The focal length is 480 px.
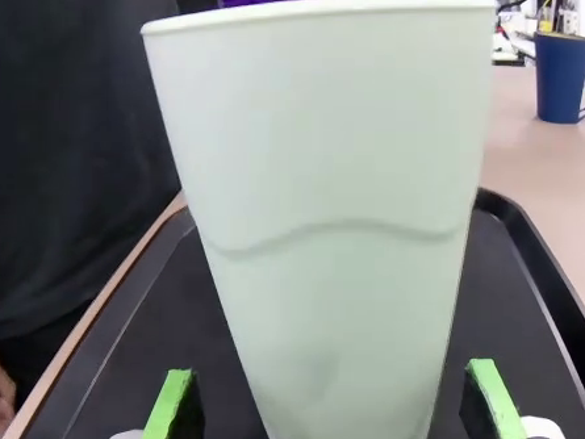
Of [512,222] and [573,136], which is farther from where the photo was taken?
[573,136]

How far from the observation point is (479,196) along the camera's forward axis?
13.39 inches

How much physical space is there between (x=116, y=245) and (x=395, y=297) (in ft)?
1.05

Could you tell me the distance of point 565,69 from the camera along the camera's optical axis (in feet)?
1.64

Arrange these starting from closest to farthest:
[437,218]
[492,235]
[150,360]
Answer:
[437,218] < [150,360] < [492,235]

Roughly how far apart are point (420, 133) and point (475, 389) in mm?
74

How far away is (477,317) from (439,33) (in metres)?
0.19

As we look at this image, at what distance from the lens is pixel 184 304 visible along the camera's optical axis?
27.1 centimetres

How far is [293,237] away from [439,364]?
72mm

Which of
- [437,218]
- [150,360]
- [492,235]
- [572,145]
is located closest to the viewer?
[437,218]

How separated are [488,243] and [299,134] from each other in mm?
249

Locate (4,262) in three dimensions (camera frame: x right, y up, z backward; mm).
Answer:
(-213, -28, -307)

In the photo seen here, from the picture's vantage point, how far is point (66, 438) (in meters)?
0.18

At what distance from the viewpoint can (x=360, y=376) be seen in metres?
0.12

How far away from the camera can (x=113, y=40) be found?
35.9 centimetres

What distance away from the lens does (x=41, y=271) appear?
1.066 ft

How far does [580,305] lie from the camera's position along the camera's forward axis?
0.21 m

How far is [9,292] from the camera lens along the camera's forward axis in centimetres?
31.1

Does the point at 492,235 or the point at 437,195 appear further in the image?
the point at 492,235

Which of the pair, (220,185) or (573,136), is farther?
(573,136)

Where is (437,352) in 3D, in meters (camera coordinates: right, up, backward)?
(0.041, -0.038, -0.128)

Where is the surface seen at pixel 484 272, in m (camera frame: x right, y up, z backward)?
(0.114, -0.031, -0.266)

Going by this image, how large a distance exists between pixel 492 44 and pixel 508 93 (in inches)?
26.77
